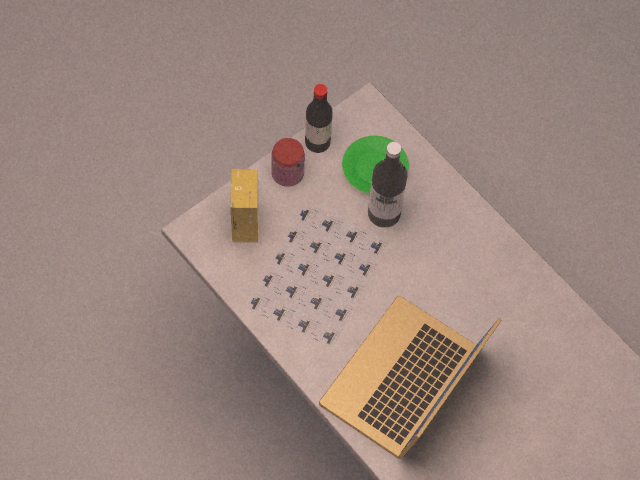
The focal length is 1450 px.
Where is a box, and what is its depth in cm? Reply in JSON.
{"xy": [244, 205], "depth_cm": 311.5}
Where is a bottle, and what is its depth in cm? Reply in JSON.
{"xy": [318, 121], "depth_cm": 324.7}
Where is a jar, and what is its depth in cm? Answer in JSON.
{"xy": [287, 162], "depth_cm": 324.0}
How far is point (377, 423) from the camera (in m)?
3.077
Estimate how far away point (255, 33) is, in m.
4.374
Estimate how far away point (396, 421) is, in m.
3.081
